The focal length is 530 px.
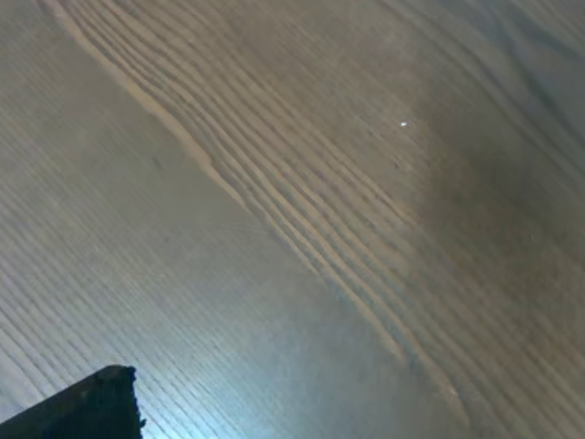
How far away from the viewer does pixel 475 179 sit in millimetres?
387

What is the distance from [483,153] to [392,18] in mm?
134

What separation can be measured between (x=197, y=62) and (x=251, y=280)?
0.173 meters

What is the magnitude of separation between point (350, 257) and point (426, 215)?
6.5 centimetres

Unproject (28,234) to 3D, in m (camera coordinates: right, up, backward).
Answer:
(-0.180, -0.010, -0.399)

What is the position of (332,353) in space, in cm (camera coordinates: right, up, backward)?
(2.9, -9.3, -36.9)

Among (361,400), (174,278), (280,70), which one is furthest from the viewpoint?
(280,70)

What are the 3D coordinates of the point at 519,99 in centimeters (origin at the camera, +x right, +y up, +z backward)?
(18.1, 9.6, -39.7)

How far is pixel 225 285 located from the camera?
384 mm

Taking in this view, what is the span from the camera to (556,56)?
403 mm

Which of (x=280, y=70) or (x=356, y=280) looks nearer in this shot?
(x=356, y=280)

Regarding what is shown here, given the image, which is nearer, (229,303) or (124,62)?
(229,303)

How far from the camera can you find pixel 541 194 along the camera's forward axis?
38.1 cm

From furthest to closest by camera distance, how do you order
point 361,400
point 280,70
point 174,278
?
1. point 280,70
2. point 174,278
3. point 361,400

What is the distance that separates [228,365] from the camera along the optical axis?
1.222 feet

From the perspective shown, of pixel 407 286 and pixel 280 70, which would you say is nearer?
pixel 407 286

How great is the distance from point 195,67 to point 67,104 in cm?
9.7

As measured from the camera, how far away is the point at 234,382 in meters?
0.370

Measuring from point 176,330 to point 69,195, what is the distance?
0.124 metres

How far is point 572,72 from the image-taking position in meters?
0.399

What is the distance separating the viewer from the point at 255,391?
0.368 meters

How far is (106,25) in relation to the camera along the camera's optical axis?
1.408ft

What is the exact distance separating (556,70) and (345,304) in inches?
10.06
